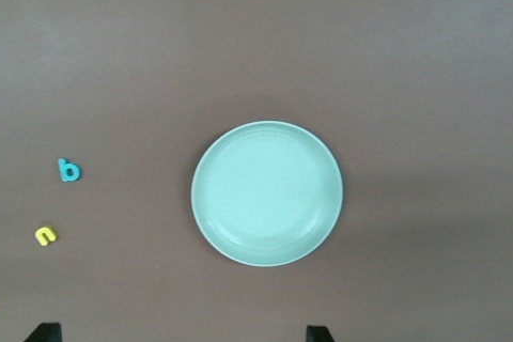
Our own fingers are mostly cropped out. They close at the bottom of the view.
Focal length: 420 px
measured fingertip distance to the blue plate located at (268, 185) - 41.2 cm
